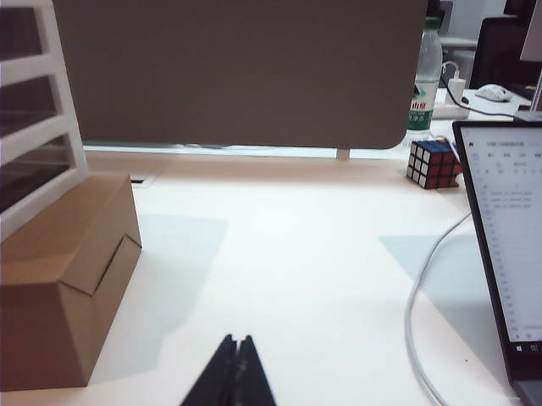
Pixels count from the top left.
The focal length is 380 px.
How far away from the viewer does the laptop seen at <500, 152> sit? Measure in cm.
31.1 centimetres from the camera.
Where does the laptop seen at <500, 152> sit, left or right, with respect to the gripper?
The answer is right.
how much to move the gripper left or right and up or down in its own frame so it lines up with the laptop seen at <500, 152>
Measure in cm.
It's 18.5 centimetres to the right and 4.7 centimetres down in the gripper's frame.
